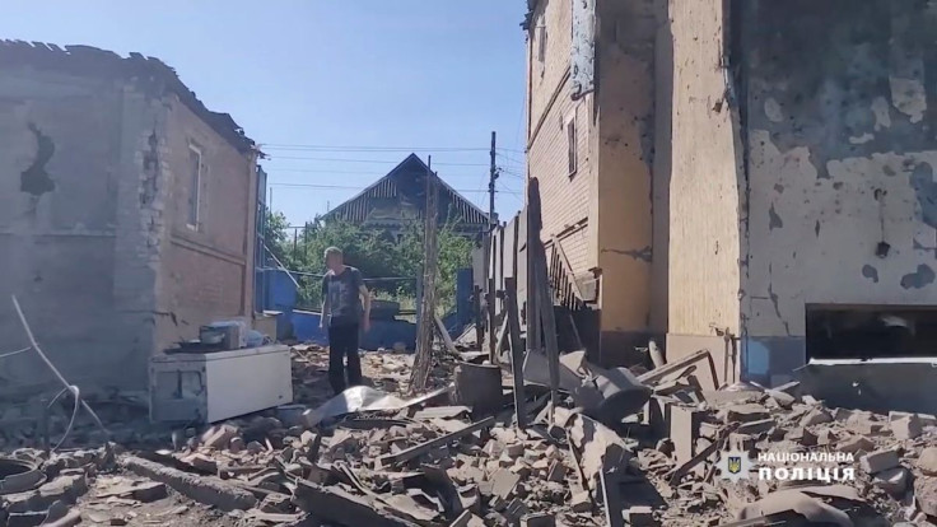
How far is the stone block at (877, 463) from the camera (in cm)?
444.5
